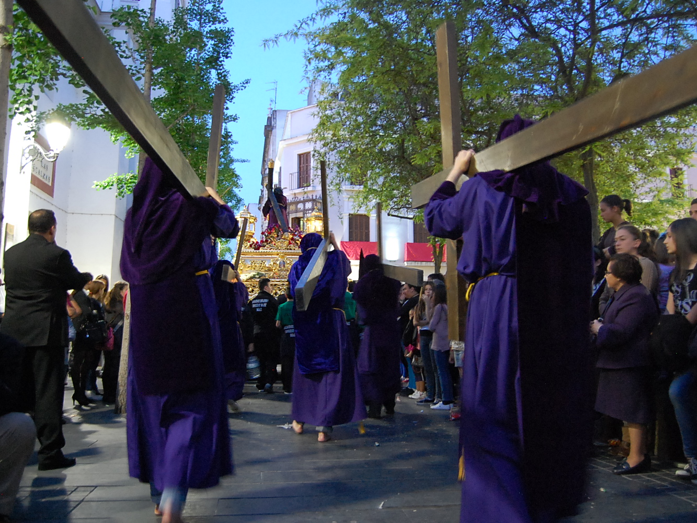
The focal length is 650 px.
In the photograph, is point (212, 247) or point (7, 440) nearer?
point (7, 440)

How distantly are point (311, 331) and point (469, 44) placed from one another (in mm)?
6483

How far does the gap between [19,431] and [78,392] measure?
17.6ft

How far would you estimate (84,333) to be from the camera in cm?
808

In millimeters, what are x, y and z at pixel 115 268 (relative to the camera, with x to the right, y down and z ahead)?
(-8137, 247, 22408)

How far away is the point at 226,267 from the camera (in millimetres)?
6572

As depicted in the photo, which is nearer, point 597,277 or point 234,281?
point 597,277

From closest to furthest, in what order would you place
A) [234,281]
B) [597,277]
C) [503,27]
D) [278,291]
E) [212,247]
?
[212,247], [597,277], [234,281], [503,27], [278,291]

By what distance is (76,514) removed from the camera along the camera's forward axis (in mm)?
3577

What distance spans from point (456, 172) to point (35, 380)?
361 cm

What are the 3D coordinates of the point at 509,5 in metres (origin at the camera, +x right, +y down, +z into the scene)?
(2.48, -3.95, 10.02)

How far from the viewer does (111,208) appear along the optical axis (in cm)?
2113

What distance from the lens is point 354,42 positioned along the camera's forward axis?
12138 mm

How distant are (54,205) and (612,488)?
18106mm

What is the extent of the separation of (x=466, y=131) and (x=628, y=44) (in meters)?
3.08

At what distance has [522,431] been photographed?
2.87m

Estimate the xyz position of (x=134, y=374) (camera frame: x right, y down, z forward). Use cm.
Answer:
(-121, 64, 364)

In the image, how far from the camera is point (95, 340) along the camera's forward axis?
8097 millimetres

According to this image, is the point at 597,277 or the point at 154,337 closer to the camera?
the point at 154,337

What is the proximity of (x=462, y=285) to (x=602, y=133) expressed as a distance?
167 cm

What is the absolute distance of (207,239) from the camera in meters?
3.98

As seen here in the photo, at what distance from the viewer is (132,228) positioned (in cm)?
371

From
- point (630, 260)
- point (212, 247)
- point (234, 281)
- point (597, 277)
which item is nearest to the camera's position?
point (212, 247)
